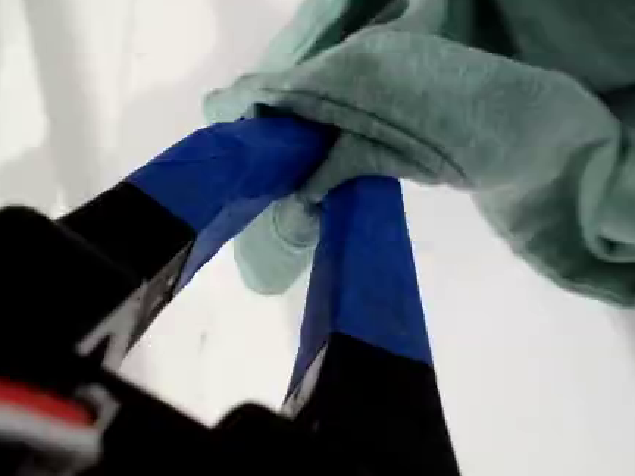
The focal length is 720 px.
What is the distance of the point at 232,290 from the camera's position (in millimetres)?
365

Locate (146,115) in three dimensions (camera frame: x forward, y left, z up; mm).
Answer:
(371, 88, 63)

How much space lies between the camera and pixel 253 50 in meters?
0.313

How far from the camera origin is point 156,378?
42.4 cm

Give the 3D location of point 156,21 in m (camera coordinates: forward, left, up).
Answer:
(0.350, 0.079, 0.106)

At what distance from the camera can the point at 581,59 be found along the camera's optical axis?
0.186 metres

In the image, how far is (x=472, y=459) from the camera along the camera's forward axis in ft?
0.922

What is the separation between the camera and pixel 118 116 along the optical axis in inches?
15.19

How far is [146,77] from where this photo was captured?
364 millimetres

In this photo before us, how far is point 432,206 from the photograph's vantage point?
0.871ft

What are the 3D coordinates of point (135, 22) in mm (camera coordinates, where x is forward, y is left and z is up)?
(360, 91, 108)

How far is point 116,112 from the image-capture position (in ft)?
1.266
